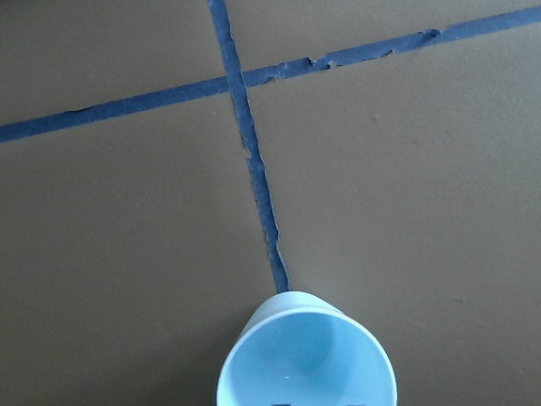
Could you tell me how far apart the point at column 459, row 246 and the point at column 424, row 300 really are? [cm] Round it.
Straight line: 4 centimeters.
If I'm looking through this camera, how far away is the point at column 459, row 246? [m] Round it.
About 0.27 meters.
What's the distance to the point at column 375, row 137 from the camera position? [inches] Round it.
The depth is 11 inches.
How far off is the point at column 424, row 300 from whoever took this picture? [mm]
Depth: 270 millimeters.
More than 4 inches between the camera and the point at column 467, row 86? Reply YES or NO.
YES
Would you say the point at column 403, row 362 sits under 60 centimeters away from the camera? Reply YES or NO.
YES
